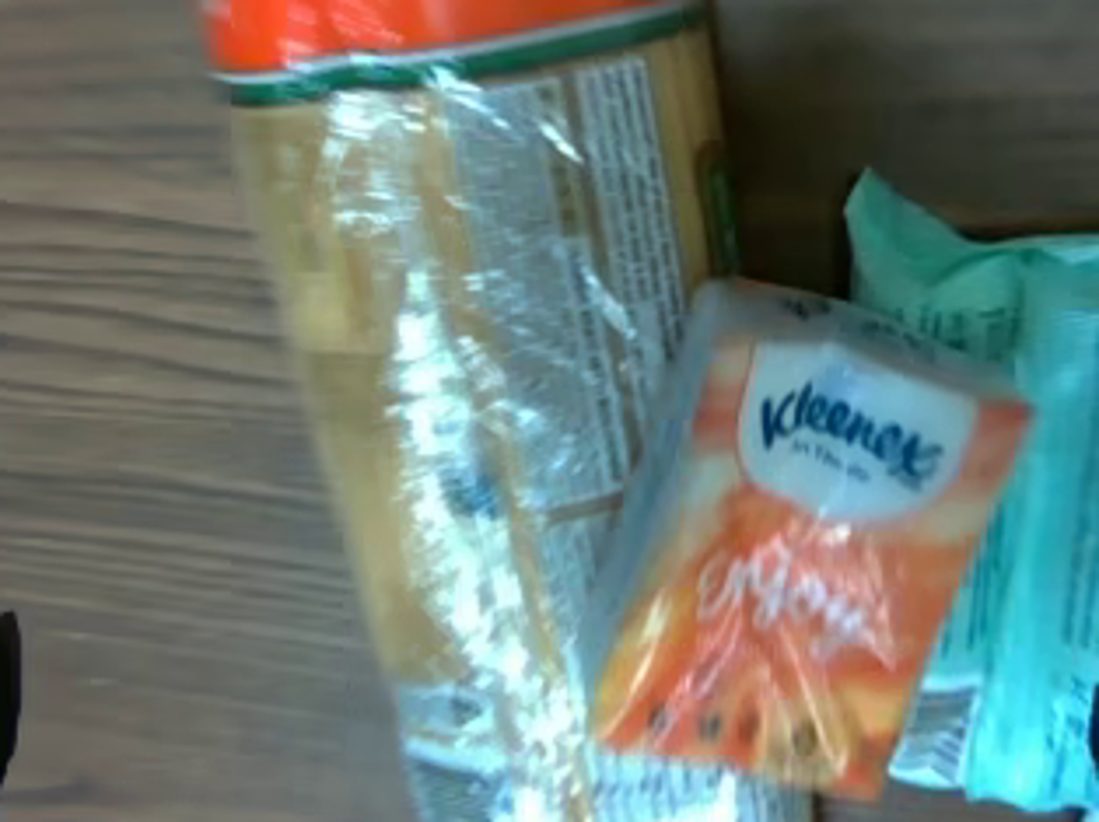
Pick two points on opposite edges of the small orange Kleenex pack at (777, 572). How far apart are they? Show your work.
True size ≈ 7.6 cm
Edges: (699, 760), (882, 320)
Apparent size = √((882 − 699)² + (760 − 320)²) = 477 px
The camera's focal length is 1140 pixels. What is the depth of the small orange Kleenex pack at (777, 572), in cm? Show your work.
Depth = focal length × true size / apparent size = 1140 × 7.6 / 477 = 18.2 cm
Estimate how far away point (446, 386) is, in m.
0.191
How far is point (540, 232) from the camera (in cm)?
17.8
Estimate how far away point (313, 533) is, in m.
0.248
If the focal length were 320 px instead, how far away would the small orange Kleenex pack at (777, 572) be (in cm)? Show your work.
Depth = focal length × true size / apparent size = 320 × 7.6 / 477 = 5.1 cm
